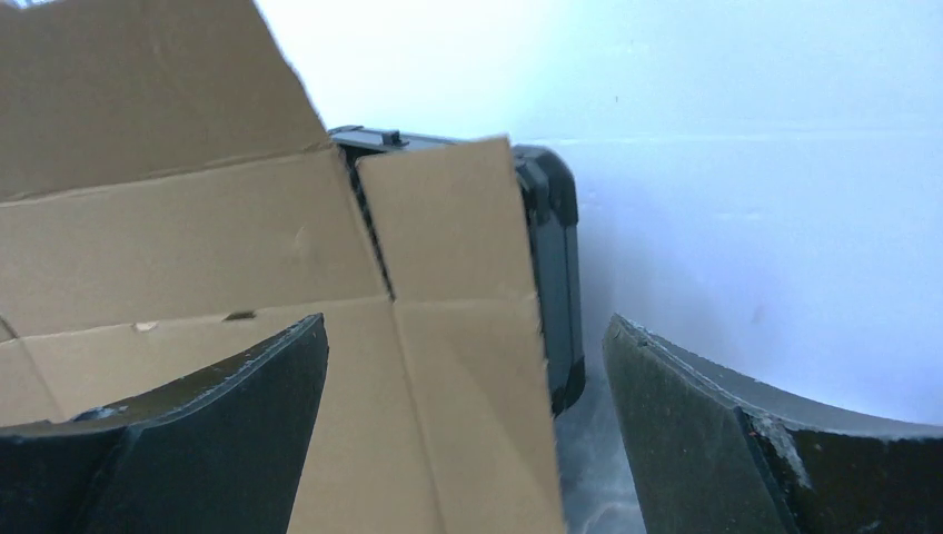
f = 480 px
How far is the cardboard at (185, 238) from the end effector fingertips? ~12.8 centimetres
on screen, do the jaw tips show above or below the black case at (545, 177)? below
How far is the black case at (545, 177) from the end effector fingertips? ~16.7 centimetres
